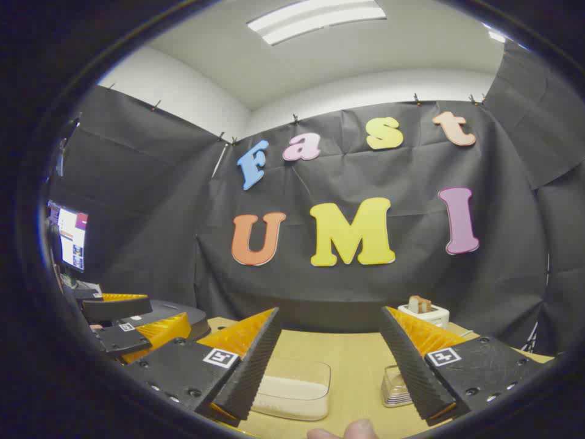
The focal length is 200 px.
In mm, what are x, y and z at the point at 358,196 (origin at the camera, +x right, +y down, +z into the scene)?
(285, -120, 845)

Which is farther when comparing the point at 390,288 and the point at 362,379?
the point at 390,288

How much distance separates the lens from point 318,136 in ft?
3.62

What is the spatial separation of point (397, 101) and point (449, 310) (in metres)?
1.34

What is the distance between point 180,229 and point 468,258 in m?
1.56

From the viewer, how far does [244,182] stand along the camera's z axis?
1.28 meters

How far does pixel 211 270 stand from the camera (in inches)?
43.85

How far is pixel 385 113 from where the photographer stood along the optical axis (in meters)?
0.94

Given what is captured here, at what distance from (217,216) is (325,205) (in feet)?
2.40

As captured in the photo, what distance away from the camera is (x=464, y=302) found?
0.50 meters

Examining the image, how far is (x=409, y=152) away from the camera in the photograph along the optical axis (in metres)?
0.79

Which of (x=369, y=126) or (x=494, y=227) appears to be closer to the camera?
(x=494, y=227)

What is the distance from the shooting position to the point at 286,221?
99.1cm

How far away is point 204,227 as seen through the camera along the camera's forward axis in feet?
4.15

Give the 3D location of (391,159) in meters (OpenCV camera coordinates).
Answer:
(0.449, -0.334, 0.824)

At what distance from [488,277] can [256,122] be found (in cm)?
292.0

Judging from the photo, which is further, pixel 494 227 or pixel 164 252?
pixel 164 252
